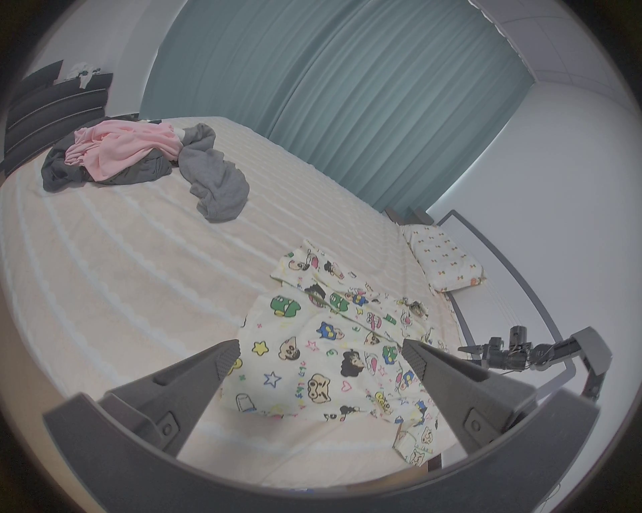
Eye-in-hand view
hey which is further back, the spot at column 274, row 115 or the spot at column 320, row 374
spot at column 274, row 115
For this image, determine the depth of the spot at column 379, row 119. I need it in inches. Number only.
45.3
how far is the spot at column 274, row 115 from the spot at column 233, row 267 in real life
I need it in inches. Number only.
58.3
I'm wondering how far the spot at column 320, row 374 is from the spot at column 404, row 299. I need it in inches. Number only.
15.1
